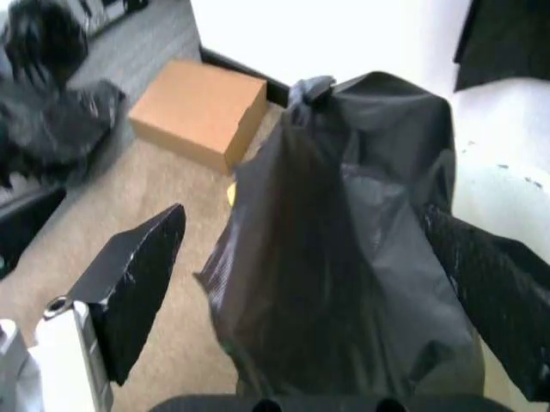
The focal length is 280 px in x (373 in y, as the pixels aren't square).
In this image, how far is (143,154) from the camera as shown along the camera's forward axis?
0.700 m

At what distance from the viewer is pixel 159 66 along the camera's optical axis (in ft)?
2.940

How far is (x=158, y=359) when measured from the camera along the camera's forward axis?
0.467 m

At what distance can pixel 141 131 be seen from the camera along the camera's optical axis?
27.88 inches

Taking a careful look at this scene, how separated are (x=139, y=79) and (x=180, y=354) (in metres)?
0.682

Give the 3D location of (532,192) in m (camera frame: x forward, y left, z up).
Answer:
(0.256, -0.244, 0.011)

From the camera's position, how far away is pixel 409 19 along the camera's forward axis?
427 millimetres

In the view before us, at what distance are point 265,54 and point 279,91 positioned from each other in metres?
0.073

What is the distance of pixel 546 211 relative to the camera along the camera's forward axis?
0.251m

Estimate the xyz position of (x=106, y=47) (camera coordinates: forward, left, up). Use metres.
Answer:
(0.976, 0.575, 0.422)

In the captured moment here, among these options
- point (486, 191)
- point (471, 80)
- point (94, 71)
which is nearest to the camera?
point (486, 191)

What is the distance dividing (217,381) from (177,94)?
0.522m

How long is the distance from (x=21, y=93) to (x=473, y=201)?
0.869 m

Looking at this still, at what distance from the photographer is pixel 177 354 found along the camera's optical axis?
1.536 feet

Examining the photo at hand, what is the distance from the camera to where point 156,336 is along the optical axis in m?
0.485

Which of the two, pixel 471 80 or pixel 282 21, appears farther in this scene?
pixel 282 21

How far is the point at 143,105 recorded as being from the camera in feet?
2.337

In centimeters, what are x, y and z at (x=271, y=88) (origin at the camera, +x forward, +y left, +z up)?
(71.0, -0.1, 22.7)

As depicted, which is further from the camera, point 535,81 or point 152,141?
point 152,141

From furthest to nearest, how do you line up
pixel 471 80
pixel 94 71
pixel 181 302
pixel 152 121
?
1. pixel 94 71
2. pixel 152 121
3. pixel 181 302
4. pixel 471 80

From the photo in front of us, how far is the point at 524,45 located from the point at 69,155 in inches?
33.51

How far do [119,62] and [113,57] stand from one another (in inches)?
1.50

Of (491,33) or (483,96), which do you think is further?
(483,96)
